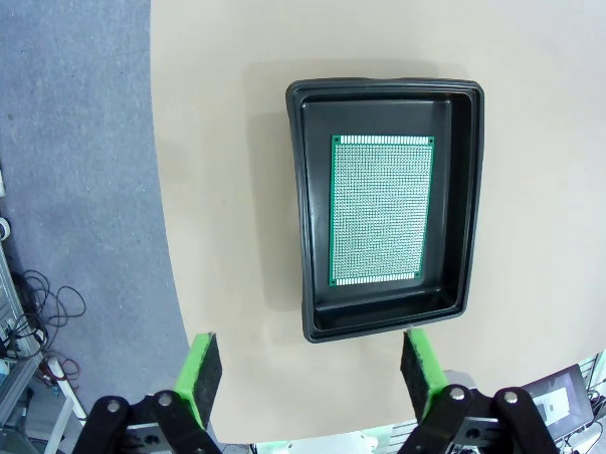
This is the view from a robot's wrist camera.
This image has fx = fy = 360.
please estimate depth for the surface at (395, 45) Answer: 0.231 meters
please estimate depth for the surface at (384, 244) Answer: 0.282 meters
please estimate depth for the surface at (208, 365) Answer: 0.131 meters
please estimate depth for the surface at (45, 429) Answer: 1.275 meters
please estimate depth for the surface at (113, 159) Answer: 1.030 meters
